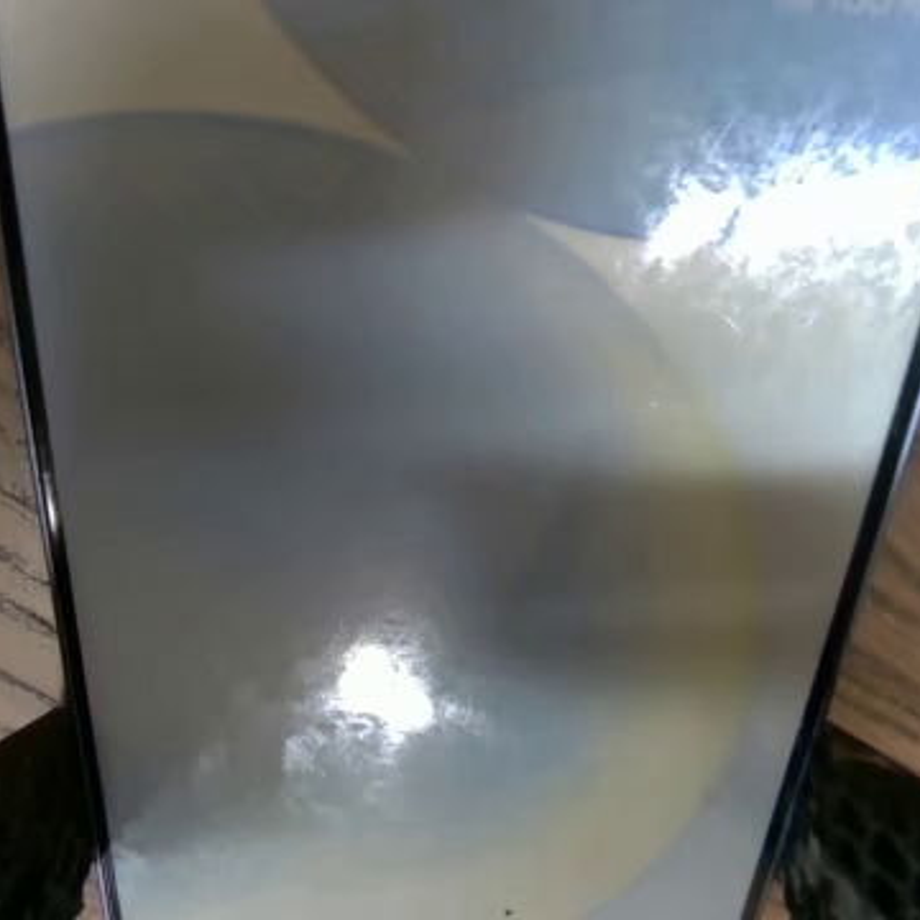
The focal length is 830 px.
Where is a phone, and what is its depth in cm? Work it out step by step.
Pixel: (445, 461)
Opposite edges: (37, 459), (900, 459)
Size in the image = 900 - 37 = 863 px
Real size ≈ 8.2 cm
Distance from the camera = focal length · real size / size in the image = 830 · 8.2 / 863 = 7.9 cm
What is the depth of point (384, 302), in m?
0.070
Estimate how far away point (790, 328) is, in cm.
7.0
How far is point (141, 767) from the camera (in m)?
0.088
